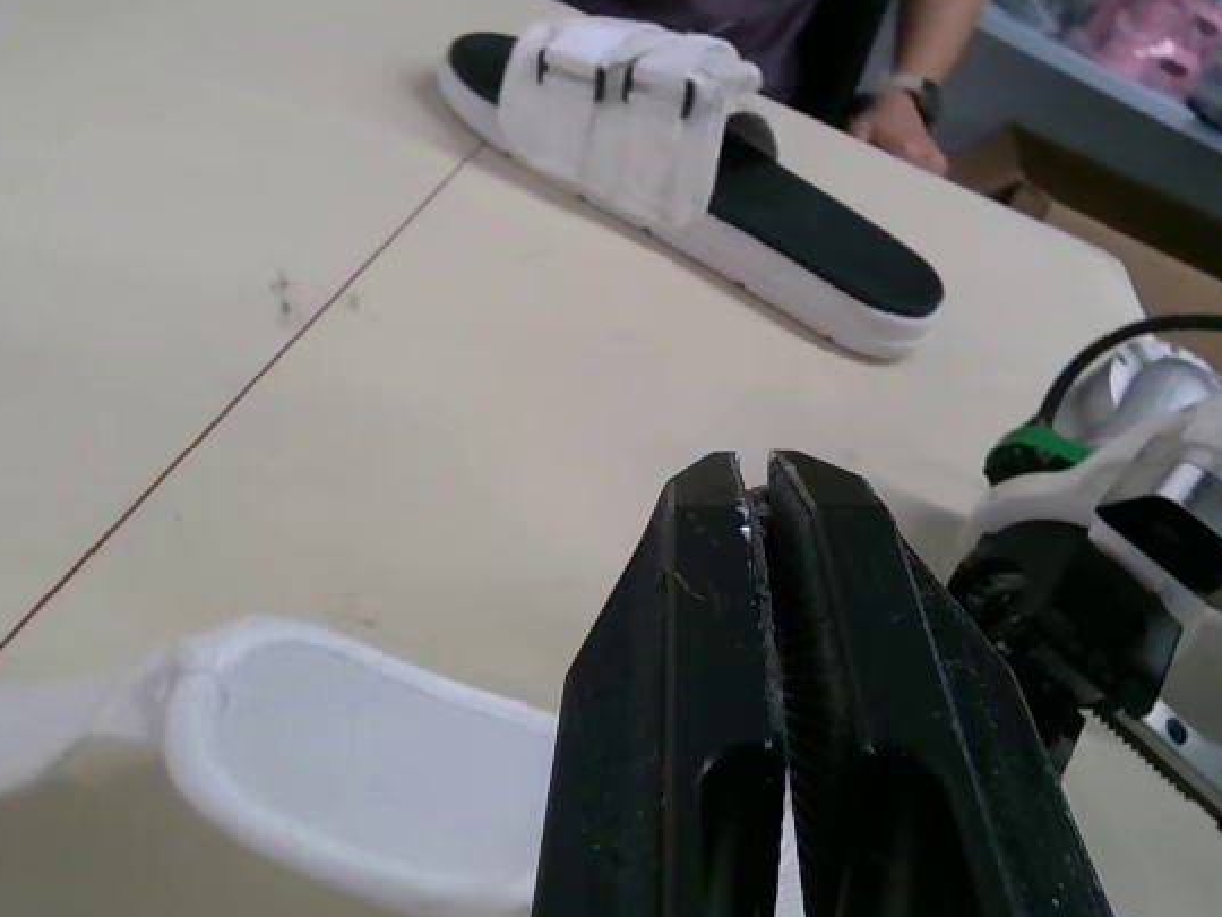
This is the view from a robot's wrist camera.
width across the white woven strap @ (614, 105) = 9.8 cm
